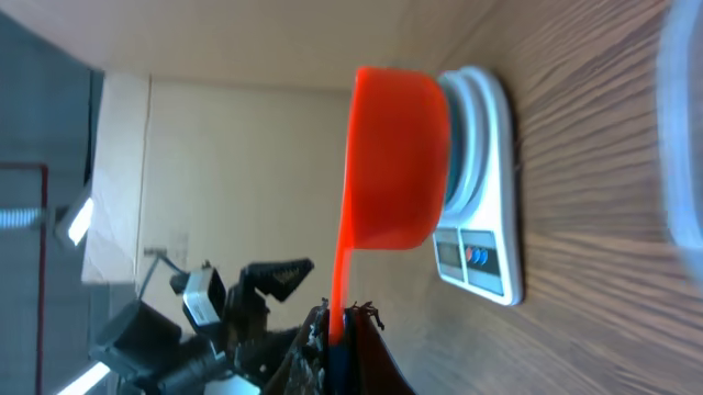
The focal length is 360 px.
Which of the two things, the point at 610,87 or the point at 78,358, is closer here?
the point at 610,87

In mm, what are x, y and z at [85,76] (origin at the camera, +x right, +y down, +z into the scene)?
(-1900, -863, 2548)

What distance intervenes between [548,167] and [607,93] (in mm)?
66

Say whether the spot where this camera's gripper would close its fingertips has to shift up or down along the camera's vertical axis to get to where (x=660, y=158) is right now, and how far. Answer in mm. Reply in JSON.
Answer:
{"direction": "up", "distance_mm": 54}

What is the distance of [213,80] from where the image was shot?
1.07 meters

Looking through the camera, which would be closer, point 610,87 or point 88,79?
point 610,87

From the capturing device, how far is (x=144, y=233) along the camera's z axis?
1.04 metres

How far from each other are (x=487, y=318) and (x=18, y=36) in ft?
11.33

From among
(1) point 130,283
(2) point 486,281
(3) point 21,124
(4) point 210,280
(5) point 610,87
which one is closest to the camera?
(5) point 610,87

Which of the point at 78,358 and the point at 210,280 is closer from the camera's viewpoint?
the point at 210,280

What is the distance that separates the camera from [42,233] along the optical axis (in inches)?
96.25

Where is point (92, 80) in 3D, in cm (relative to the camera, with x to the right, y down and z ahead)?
(-185.1, -83.5, 255.7)

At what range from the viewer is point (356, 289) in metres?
1.15

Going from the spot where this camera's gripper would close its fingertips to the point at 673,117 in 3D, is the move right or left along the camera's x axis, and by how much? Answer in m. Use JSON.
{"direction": "right", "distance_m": 0.094}

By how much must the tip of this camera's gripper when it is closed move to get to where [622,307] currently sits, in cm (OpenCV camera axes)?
(15.6, 2.9, 10.6)

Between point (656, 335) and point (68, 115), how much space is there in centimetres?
325.7

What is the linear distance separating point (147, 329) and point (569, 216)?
0.40m

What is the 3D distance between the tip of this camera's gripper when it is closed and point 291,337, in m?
0.27

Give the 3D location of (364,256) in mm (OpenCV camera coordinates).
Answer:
(45, 173, 1023)

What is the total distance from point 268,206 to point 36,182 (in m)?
2.39

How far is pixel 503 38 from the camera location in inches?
12.69

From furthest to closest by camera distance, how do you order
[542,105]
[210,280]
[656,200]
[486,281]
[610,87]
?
1. [210,280]
2. [486,281]
3. [542,105]
4. [610,87]
5. [656,200]

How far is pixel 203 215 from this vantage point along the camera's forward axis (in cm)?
107.8

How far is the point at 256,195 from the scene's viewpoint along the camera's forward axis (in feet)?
3.62

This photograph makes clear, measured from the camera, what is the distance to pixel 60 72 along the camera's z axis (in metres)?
2.52

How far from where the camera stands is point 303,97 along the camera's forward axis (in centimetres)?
113.2

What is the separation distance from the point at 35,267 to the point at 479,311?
10.183 feet
